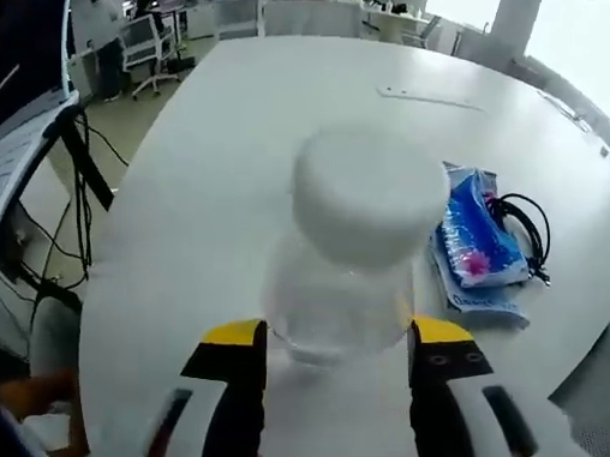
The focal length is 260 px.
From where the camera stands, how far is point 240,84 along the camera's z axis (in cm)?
46.8

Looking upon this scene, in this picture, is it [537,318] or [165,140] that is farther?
[165,140]

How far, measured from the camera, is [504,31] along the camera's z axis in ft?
5.153

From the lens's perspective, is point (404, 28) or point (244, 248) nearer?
point (244, 248)

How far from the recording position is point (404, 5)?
7.852ft

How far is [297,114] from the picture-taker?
38.6cm

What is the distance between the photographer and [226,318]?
199mm

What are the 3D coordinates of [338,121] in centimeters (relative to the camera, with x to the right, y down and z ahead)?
(5.0, -17.1, 37.8)

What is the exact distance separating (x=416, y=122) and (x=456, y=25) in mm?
4006

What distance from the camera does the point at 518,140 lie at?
1.327 ft

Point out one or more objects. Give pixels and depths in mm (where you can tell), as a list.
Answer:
- bottle (348, 250)
- table (246, 128): 359 mm

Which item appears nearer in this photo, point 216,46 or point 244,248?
point 244,248

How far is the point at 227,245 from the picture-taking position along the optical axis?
0.241 meters

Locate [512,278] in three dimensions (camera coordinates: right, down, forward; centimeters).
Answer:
(19.4, 5.3, 17.9)

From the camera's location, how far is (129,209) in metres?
0.264

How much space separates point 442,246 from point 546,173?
41.3 cm

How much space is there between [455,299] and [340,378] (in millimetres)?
118

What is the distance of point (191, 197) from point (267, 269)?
13.2 cm
